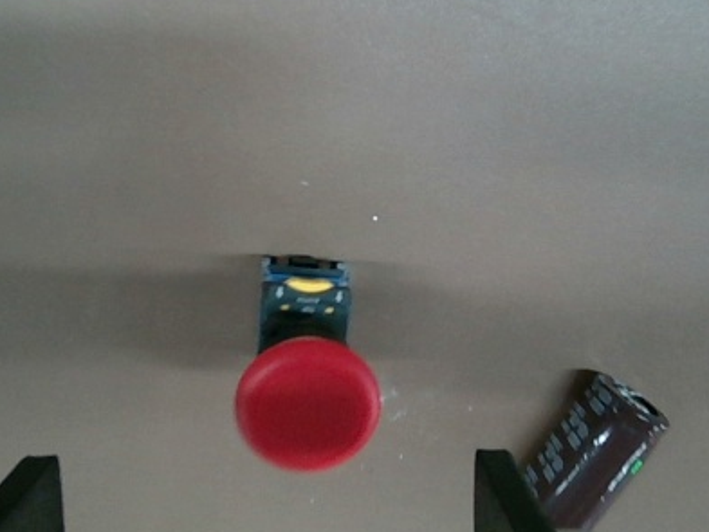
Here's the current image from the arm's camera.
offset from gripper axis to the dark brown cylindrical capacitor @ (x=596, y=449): Right by 11.3 cm, down by 3.6 cm.
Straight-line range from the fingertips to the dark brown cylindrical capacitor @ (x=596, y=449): 14.8 cm.
